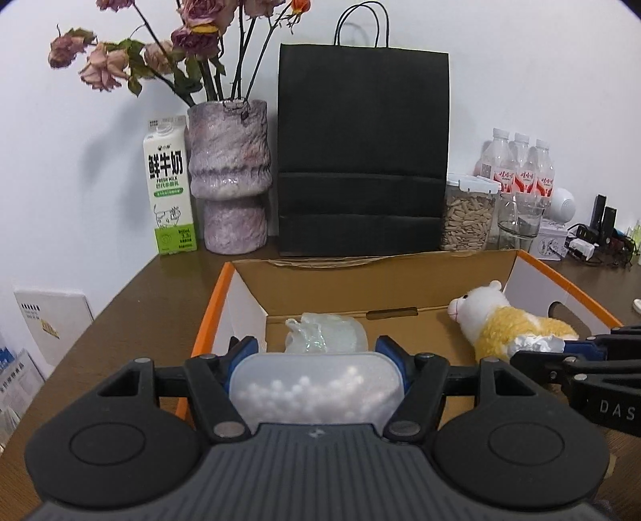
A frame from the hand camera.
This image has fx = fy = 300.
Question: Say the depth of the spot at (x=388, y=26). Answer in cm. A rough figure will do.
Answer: 39 cm.

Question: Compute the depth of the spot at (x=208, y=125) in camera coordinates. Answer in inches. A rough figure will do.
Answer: 14 in.

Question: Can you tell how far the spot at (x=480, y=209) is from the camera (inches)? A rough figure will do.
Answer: 17 in.

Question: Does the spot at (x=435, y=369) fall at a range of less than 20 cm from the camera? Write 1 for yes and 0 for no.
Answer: 1

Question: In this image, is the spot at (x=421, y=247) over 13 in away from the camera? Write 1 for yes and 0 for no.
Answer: 1

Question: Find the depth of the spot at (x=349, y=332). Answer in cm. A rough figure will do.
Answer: 21 cm.

